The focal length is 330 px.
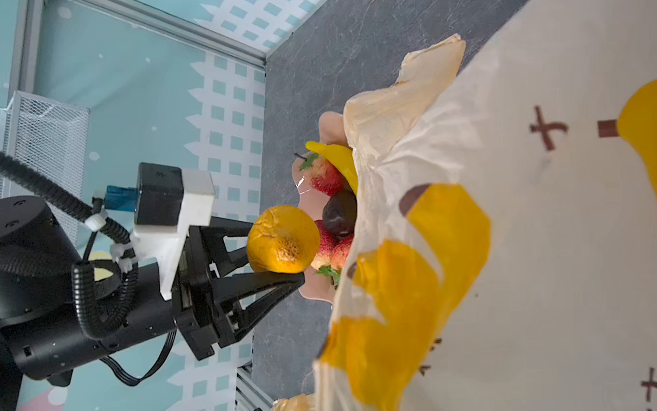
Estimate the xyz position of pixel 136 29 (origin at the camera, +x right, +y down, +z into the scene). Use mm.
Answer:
(-400, -348, 749)

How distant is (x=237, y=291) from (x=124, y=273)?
0.266 ft

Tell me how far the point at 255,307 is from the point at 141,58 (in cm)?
67.0

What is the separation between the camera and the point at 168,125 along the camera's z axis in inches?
30.40

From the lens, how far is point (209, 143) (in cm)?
81.7

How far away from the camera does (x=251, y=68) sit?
0.888m

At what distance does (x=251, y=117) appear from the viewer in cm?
88.0

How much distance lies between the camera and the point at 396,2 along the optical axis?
1.495 feet

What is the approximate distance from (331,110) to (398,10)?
0.179m

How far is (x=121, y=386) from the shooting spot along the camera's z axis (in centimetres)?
69.6

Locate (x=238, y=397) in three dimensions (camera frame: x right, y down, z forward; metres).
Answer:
(-0.211, 0.432, 0.805)

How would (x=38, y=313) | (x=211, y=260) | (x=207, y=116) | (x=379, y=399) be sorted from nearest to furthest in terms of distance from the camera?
1. (x=379, y=399)
2. (x=38, y=313)
3. (x=211, y=260)
4. (x=207, y=116)

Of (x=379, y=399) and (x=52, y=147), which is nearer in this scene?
(x=379, y=399)

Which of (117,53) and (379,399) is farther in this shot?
(117,53)

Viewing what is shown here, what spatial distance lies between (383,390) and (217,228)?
0.269 metres

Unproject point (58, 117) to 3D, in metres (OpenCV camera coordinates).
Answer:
(-0.430, -0.132, 0.581)

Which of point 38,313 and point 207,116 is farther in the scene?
point 207,116

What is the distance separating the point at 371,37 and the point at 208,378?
75.8cm

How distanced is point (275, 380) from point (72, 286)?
0.493 meters

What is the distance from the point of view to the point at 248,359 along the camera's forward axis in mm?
827

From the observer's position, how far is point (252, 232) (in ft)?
1.023

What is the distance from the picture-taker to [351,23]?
1.782 feet

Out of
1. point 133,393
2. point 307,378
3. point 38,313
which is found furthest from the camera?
point 133,393
